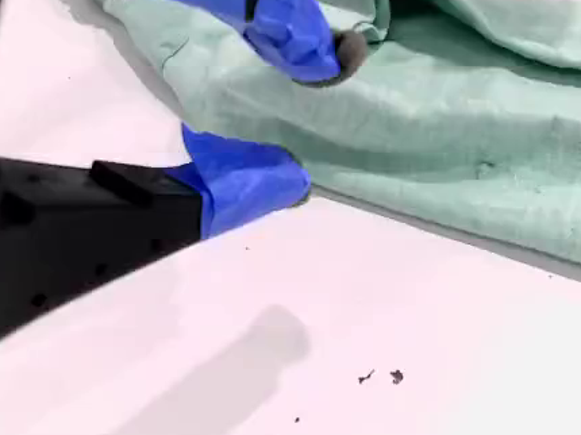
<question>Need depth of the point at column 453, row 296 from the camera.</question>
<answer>19.7 centimeters</answer>
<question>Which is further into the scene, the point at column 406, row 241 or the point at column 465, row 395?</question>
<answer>the point at column 406, row 241</answer>
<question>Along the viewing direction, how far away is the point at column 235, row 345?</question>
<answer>20.2 centimeters</answer>
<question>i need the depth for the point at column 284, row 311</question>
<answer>20.7 centimeters</answer>
